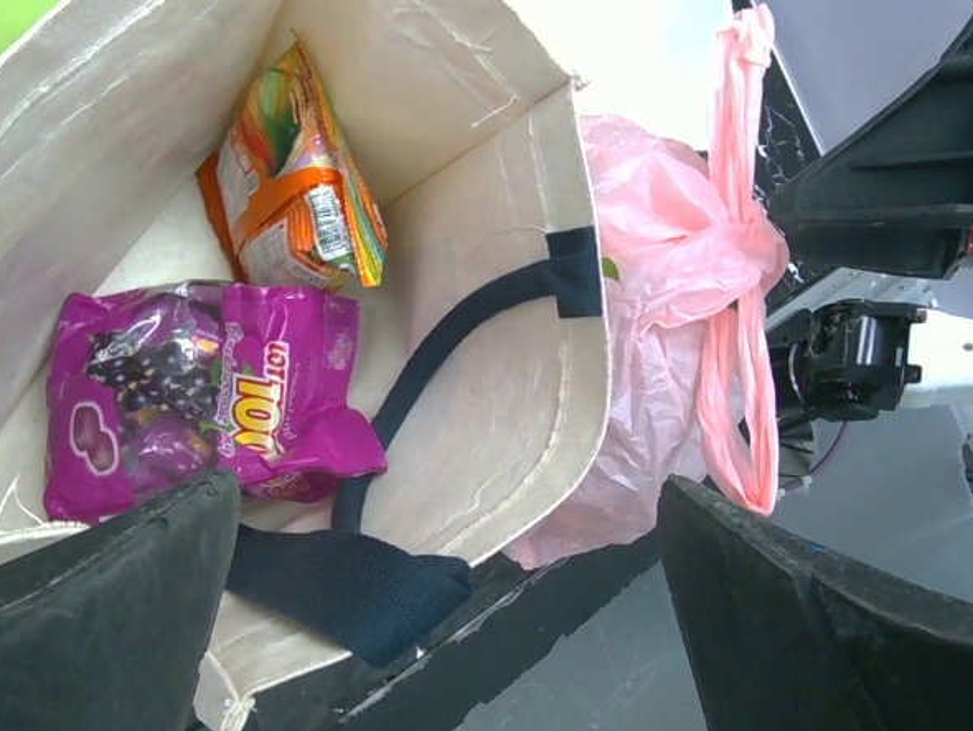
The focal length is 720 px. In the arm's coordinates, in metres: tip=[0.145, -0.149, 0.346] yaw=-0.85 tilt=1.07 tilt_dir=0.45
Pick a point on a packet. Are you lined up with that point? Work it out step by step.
Packet: pixel (198, 380)
Where the gripper would land if it went straight down: (215, 494)
Error right in the picture ~ -0.022 m
Error up in the picture ~ 0.059 m
Picture right, in the arm's axes = (cos(yaw), sin(yaw)) = (cos(-0.85), sin(-0.85)) = (0.660, -0.751)
Picture up, in the arm's axes = (-sin(yaw), cos(yaw)) = (0.751, 0.660)
Move = error right * picture right + error up * picture up = -0.022 * (0.660, -0.751) + 0.059 * (0.751, 0.660) = (0.030, 0.055) m
New position = tip + move = (0.145, -0.149) + (0.030, 0.055) = (0.175, -0.094) m
Distance to move = sqrt(0.030**2 + 0.055**2) = 0.063 m
Lined up (within 0.02 m)? 0.063 >= 0.02, so no
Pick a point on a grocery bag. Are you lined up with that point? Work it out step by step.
Grocery bag: pixel (38, 207)
Where the gripper would land if it went straight down: (215, 494)
Error right in the picture ~ -0.093 m
Error up in the picture ~ 0.107 m
Picture right, in the arm's axes = (cos(yaw), sin(yaw)) = (cos(-0.85), sin(-0.85)) = (0.660, -0.751)
Picture up, in the arm's axes = (-sin(yaw), cos(yaw)) = (0.751, 0.660)
Move = error right * picture right + error up * picture up = -0.093 * (0.660, -0.751) + 0.107 * (0.751, 0.660) = (0.019, 0.140) m
New position = tip + move = (0.145, -0.149) + (0.019, 0.140) = (0.164, -0.009) m
Distance to move = sqrt(0.019**2 + 0.140**2) = 0.141 m
Lined up (within 0.02 m)? 0.141 >= 0.02, so no
